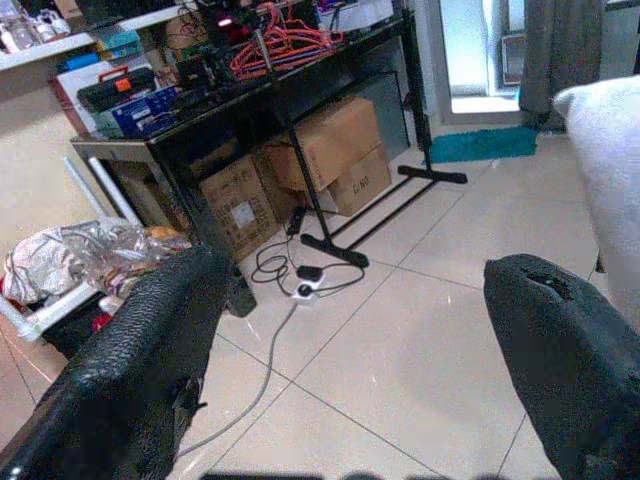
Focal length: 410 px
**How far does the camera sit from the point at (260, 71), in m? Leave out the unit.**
1.25

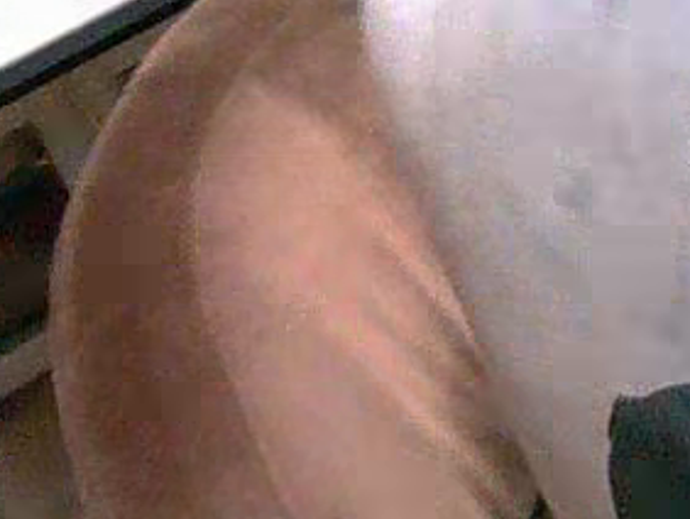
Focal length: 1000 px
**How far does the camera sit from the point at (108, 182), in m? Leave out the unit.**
0.51

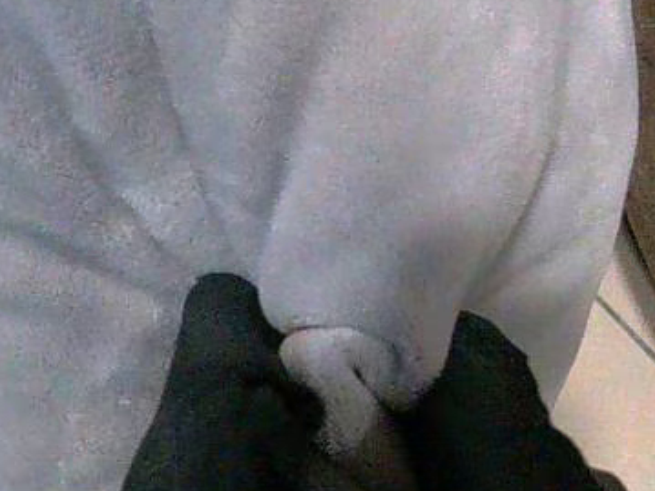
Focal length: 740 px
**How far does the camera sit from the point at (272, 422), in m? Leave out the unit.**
0.06

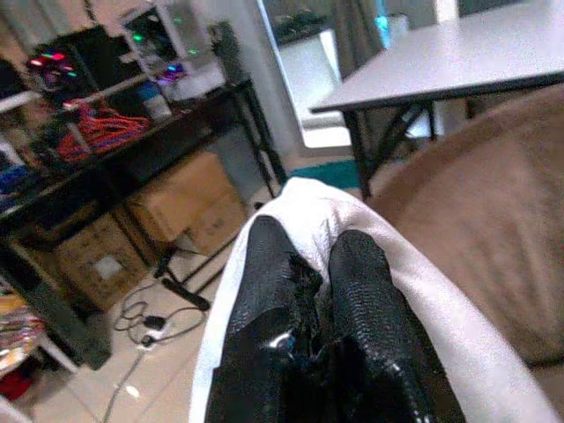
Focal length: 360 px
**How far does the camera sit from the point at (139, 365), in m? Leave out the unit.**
1.27

